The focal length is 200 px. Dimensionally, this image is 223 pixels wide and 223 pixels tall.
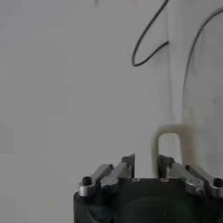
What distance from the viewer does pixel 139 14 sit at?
606 mm

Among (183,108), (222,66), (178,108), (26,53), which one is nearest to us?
(222,66)

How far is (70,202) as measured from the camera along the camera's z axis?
56.0 centimetres

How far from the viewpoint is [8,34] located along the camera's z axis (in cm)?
61.8

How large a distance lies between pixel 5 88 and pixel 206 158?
57.1 centimetres

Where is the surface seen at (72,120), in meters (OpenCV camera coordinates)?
(-0.107, 0.025, 0.584)

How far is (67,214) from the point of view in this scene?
0.557 m

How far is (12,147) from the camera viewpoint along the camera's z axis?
0.593 m

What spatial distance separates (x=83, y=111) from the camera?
1.920 feet

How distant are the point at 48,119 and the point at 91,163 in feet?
0.582

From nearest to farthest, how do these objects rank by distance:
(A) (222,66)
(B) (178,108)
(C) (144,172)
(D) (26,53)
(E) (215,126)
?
(A) (222,66), (E) (215,126), (B) (178,108), (C) (144,172), (D) (26,53)

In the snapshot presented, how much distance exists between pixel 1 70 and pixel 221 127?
60.4 cm

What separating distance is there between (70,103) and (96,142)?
0.133 m

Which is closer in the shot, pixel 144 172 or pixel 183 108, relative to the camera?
pixel 183 108

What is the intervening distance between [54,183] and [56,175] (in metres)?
0.020

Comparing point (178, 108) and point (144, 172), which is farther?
point (144, 172)

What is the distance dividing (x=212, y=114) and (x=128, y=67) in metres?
0.338

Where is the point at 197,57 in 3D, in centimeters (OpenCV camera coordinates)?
(16.3, -10.2, 36.2)

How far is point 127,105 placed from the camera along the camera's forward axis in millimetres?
580

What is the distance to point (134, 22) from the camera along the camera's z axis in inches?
23.80

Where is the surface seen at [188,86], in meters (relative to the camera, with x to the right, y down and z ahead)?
(0.169, -0.055, 0.419)

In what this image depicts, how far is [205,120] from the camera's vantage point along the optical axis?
0.328 meters

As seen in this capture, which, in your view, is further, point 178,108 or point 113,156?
point 113,156
